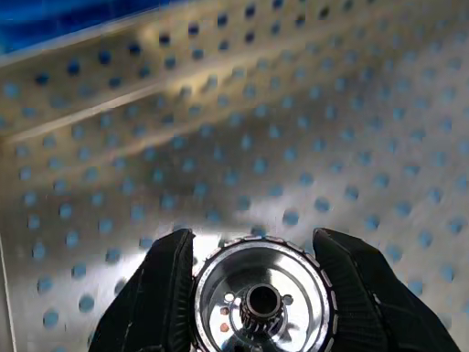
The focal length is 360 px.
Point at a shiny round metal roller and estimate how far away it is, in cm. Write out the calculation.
Pixel: (265, 319)
Edges: (193, 313), (335, 313)
Size in pixels = 335 - 193 = 142 px
Real size ≈ 3.2 cm
Distance from the camera = focal length · real size / size in pixels = 360 · 3.2 / 142 = 8.1 cm
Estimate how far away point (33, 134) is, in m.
0.17
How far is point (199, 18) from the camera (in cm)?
16.0
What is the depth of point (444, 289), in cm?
13.4
